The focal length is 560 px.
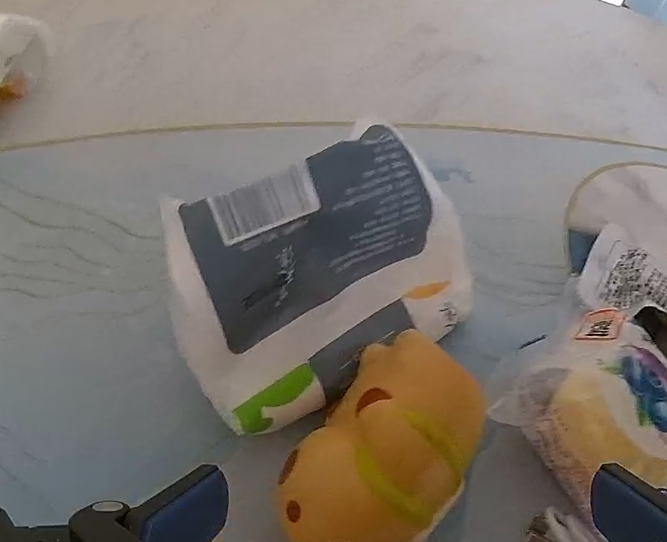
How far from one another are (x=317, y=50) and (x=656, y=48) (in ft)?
1.328

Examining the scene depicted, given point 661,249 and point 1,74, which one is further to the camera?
point 661,249

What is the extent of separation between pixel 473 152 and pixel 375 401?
0.666ft

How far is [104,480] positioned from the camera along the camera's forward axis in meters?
0.175

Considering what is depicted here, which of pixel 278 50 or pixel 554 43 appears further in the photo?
pixel 554 43

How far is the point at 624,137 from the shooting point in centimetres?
36.8

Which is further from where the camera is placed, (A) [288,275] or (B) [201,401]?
(B) [201,401]

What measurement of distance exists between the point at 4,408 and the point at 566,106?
391 millimetres

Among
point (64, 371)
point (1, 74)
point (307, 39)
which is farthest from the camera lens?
point (307, 39)

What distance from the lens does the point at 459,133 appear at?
0.327 meters

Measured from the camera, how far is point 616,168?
33.8 centimetres

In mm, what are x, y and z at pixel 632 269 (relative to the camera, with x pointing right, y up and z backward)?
(151, 3, -259)

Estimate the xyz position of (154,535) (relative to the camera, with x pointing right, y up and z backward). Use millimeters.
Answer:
(-36, -49, -95)

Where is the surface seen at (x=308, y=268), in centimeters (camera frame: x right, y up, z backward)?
(-0.8, 0.1, -18.4)

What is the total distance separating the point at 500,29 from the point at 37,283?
1.342ft

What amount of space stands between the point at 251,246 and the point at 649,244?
244 mm

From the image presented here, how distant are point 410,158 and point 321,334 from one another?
73 millimetres

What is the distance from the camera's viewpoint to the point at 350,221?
0.189m

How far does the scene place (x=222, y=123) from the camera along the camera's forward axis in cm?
30.2

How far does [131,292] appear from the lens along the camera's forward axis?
0.739 feet

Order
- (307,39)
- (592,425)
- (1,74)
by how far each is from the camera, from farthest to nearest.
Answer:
(307,39) > (1,74) > (592,425)

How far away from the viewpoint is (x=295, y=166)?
0.176 metres

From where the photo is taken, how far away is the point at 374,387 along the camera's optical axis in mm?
163
